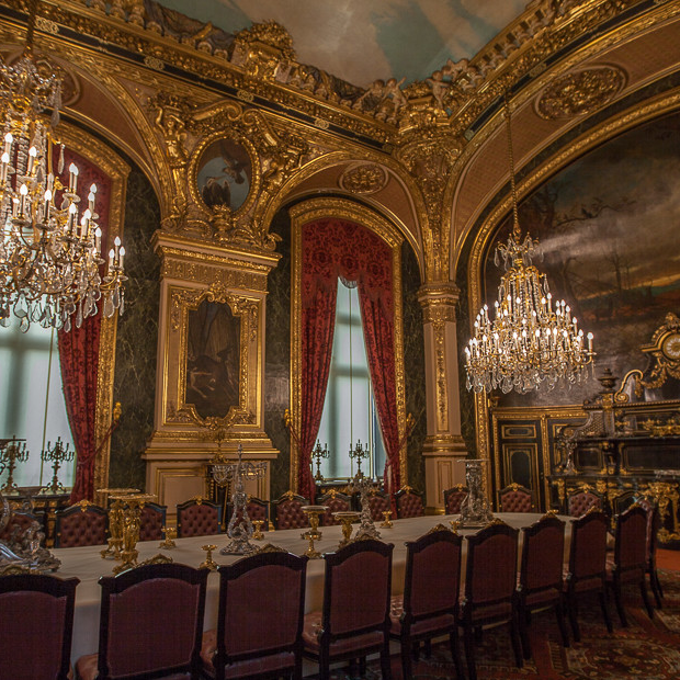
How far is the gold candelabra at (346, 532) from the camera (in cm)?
367.0
